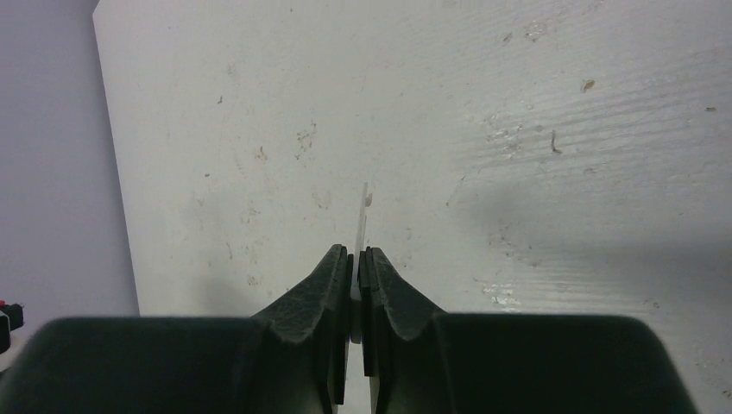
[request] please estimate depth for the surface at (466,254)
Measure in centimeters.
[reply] About 21.3 centimeters.
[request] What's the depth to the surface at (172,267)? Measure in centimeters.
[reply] About 56.3 centimeters.
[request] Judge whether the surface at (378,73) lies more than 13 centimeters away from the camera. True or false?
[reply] True.
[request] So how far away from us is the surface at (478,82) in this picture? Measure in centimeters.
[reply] About 19.7 centimeters.
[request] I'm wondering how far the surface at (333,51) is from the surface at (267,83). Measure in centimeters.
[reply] About 9.0 centimeters.
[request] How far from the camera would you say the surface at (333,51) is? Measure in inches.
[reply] About 10.6 inches.
